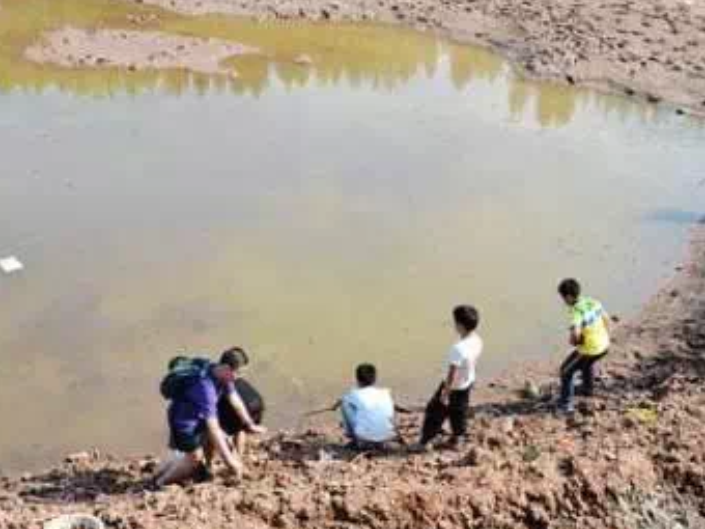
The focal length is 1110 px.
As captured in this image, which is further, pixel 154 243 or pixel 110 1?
pixel 110 1

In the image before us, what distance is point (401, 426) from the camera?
32.9 ft

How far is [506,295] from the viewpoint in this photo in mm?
12102

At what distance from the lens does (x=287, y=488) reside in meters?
8.39

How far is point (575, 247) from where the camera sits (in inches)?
513

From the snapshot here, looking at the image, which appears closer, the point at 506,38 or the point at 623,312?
the point at 623,312

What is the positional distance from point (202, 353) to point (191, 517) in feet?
10.3

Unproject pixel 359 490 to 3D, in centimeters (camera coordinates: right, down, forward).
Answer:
(6, 163, 816)

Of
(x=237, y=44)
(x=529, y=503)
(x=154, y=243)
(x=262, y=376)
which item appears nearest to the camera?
(x=529, y=503)

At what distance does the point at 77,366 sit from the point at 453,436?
3662 mm

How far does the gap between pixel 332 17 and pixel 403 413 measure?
10917mm

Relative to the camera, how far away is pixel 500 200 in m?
14.0

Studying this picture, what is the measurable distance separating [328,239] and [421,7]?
8.46m

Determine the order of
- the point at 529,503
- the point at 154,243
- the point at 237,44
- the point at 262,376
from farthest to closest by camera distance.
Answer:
the point at 237,44 → the point at 154,243 → the point at 262,376 → the point at 529,503

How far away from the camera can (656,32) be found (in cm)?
1916

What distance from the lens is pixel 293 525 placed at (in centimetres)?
785

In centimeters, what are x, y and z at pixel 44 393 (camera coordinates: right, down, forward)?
(-278, 116, 1042)

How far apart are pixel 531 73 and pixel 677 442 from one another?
393 inches

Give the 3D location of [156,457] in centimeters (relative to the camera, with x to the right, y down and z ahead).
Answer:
(-166, 164, 974)

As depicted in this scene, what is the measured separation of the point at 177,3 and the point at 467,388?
12469mm

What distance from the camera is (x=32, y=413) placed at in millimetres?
10218

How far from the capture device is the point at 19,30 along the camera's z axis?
59.8 feet

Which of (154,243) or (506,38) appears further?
(506,38)
